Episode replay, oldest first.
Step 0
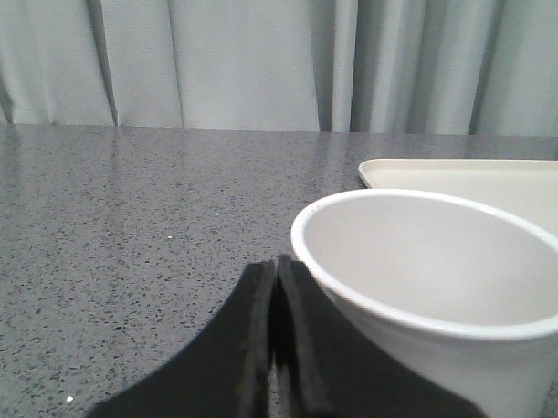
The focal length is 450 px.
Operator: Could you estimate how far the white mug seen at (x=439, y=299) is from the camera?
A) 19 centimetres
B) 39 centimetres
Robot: A
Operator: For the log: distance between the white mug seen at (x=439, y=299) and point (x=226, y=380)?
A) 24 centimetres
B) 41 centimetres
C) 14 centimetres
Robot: C
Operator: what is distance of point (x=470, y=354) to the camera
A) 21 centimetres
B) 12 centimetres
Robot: B
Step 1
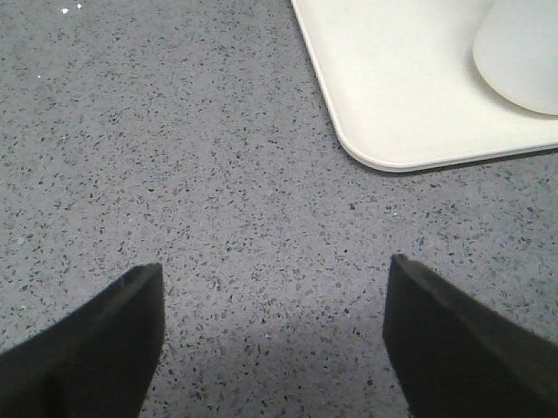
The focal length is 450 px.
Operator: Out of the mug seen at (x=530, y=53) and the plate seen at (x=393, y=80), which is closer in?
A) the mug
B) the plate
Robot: A
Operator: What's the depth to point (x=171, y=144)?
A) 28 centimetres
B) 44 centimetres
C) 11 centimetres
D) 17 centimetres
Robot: A
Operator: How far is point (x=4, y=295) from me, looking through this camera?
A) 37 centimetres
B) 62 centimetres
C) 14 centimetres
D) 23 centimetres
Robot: D
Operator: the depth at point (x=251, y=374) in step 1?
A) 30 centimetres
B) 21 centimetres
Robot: B
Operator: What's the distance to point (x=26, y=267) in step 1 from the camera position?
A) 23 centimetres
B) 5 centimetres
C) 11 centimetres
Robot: A
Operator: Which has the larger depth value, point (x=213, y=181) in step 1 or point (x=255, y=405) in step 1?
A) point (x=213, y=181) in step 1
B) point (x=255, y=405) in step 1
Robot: A
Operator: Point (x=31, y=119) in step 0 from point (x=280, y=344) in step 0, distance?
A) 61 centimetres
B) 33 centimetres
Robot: A
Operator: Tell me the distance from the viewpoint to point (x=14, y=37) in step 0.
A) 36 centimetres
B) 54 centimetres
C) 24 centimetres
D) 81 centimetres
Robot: B
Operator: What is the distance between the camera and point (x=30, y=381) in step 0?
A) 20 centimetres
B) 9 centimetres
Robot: A
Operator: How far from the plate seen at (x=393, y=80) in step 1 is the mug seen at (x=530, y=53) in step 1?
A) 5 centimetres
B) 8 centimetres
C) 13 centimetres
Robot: B
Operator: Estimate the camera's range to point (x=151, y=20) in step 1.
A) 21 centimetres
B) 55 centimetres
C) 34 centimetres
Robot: C
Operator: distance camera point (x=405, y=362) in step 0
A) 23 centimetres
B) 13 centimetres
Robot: B
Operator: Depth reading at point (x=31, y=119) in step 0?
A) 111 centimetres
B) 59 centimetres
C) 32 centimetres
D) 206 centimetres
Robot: B
